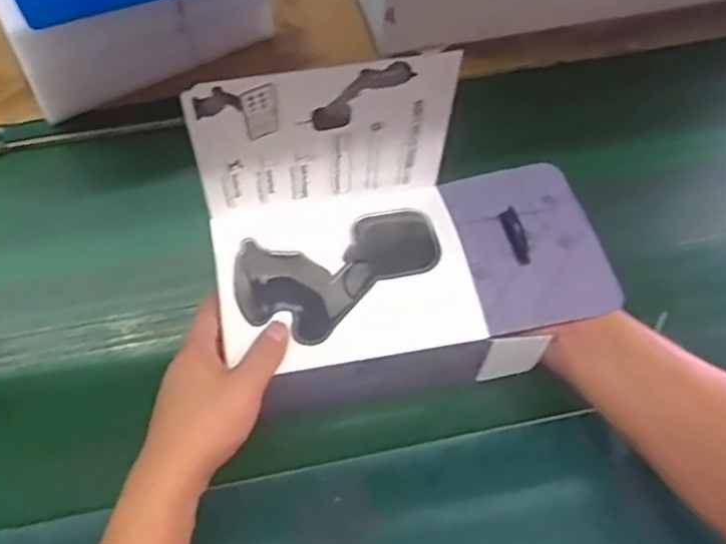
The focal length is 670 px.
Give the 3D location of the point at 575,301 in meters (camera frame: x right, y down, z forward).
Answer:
(0.156, 0.021, 0.525)

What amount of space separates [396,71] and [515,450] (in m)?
0.306

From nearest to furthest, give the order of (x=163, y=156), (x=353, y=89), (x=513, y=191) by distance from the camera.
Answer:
(x=353, y=89), (x=513, y=191), (x=163, y=156)

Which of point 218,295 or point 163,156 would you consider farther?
point 163,156

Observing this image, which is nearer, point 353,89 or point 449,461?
point 353,89

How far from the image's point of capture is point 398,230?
61.0 centimetres

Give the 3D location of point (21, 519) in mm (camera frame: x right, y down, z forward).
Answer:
(-263, 191, 505)

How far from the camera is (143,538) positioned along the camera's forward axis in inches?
15.22

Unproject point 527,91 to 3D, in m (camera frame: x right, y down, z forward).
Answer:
(0.190, -0.211, 0.796)

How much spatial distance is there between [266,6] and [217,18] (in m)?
0.061

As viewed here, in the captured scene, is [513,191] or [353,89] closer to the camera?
[353,89]

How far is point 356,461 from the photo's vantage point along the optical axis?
0.531 meters

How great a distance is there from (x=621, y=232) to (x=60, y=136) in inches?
23.98

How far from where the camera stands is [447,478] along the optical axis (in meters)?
0.530

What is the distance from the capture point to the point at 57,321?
596 mm

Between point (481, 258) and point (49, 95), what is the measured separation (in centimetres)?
48.0

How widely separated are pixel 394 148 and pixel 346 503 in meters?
0.275

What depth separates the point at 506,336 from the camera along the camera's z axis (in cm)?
51.7

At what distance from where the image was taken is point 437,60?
0.470 m

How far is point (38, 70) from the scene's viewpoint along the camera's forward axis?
0.653 meters

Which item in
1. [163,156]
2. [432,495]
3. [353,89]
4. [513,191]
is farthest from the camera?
[163,156]

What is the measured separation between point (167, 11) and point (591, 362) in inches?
20.91

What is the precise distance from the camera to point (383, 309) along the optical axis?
522 millimetres
